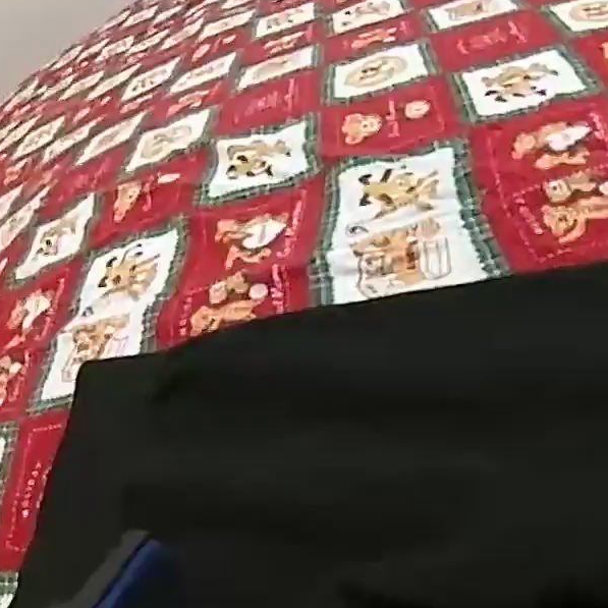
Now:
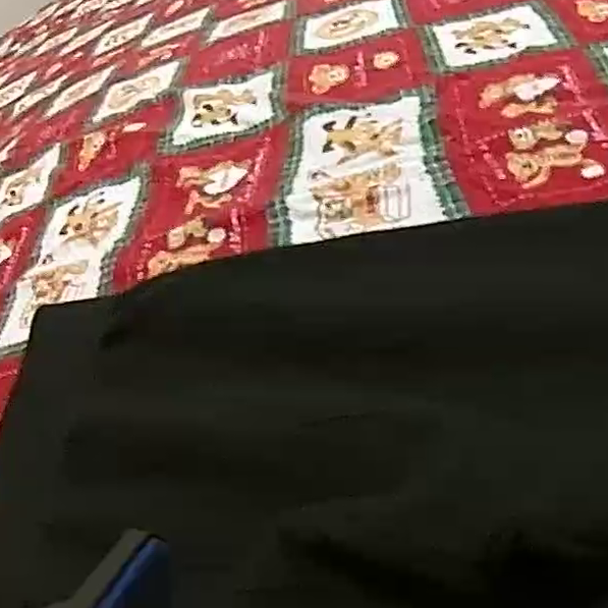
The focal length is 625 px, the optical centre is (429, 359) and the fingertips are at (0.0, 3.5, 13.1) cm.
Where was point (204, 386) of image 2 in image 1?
[253, 446]
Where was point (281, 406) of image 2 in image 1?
[331, 468]
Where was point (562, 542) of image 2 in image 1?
[604, 595]
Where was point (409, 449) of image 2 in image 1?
[451, 506]
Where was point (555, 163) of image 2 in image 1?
[590, 216]
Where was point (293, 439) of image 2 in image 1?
[344, 500]
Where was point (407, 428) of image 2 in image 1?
[456, 489]
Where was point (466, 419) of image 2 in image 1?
[512, 479]
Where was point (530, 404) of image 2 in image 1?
[571, 461]
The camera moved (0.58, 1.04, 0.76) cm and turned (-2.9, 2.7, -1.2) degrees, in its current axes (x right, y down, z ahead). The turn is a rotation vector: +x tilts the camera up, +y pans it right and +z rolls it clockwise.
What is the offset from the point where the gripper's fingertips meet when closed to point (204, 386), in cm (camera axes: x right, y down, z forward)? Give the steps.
In image 1: (253, 446)
Lens distortion: too large to triangulate
Depth ~ 23.3 cm
Right of the camera ~ -8.8 cm
Down from the camera ~ 1.0 cm
Offset = (right, down, depth) - fingertips = (-8.8, 1.0, 23.3) - (0.0, 3.5, 13.1) = (-8.8, -2.5, 10.2) cm
Is that point where the fingertips would close? no
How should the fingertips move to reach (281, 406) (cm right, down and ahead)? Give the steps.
In image 1: (331, 468)
Lens distortion: small
With the camera's turn undone = (331, 468) rotated by (2.9, -2.7, 1.2) degrees = (299, 434)
Disparity in y = 434 - 406 = 28 px
Pixels from centre = 434 - 359 = 75 px
Depth = (focal length * move down - pixels from centre * move ahead) / disparity = (625 * 1.04 - 75 * 0.76) / 28 = (650 - 57) / 28 = 593 / 28 = 21.2 cm
Right of the camera = (x - centre x) * depth / focal length = (281 - 429) * 21.2 / 625 = -5.0 cm
Down from the camera = (y - centre y) * depth / focal length = (406 - 359) * 21.2 / 625 = 1.6 cm
Offset = (right, down, depth) - fingertips = (-5.0, 1.6, 21.2) - (0.0, 3.5, 13.1) = (-5.0, -1.9, 8.1) cm
Is that point where the fingertips would close? no
